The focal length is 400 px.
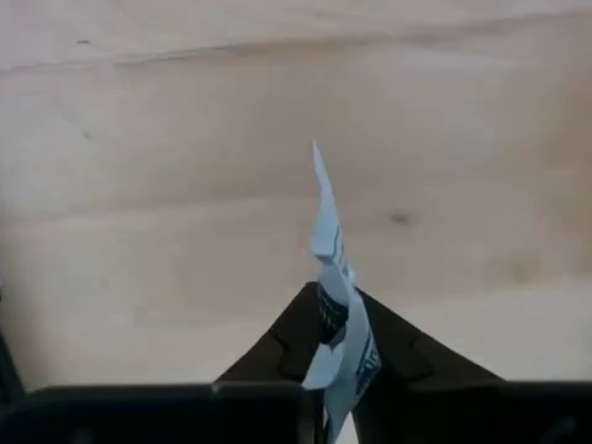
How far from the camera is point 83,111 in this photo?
11.8 cm

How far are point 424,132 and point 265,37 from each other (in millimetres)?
57

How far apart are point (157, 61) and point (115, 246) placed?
0.061 m

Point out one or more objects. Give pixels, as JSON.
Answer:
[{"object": "white packet", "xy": [334, 279]}]

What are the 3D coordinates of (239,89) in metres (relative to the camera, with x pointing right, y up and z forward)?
(-0.017, 0.040, 0.120)

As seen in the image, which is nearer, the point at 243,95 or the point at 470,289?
the point at 243,95

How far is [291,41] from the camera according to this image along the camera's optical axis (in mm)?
117

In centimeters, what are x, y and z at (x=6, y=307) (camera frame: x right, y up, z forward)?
(-10.2, -3.0, 13.7)

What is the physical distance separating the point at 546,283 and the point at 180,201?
0.450 feet

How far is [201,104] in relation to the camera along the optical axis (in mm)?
120

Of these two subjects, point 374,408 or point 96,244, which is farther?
point 96,244

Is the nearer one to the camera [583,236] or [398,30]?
[398,30]

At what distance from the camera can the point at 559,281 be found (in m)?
0.151

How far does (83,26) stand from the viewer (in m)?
0.111

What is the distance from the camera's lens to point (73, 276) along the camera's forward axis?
0.443ft

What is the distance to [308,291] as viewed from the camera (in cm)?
9.7

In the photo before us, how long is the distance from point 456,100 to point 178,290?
11.2 cm

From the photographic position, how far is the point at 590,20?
0.398 ft
